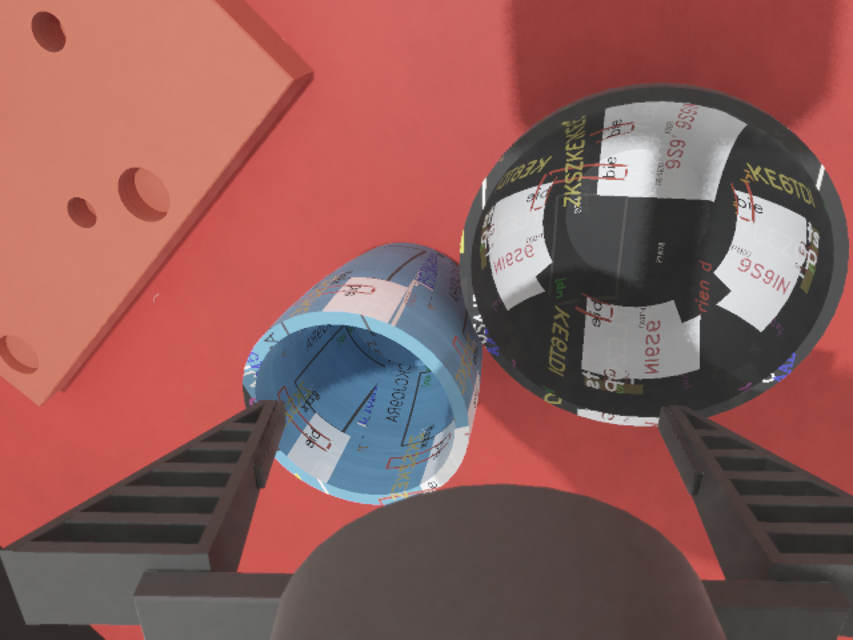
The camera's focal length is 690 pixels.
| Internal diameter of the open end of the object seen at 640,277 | 3.3 inches |
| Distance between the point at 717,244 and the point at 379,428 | 4.7 inches |
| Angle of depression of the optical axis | 58 deg |
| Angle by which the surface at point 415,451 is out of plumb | 4 deg |
